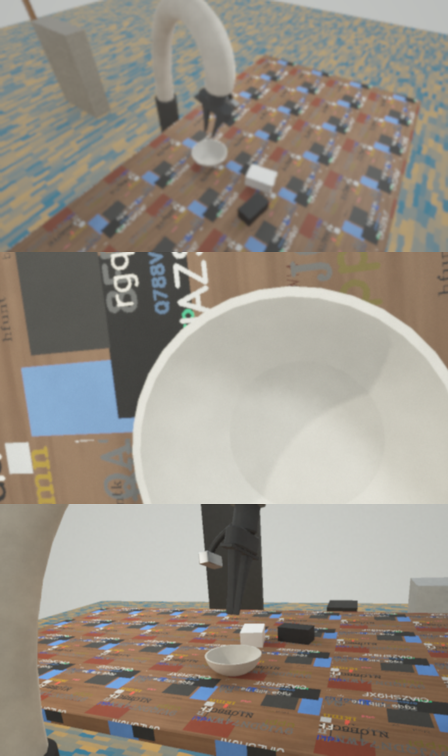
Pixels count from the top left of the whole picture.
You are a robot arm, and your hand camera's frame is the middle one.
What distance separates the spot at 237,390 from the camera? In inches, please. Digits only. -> 8.3
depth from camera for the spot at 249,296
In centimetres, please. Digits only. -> 17.1
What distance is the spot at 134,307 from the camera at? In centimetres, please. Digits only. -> 22.4
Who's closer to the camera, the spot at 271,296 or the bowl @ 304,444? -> spot at 271,296
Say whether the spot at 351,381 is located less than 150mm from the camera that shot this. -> no
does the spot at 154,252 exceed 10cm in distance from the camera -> yes
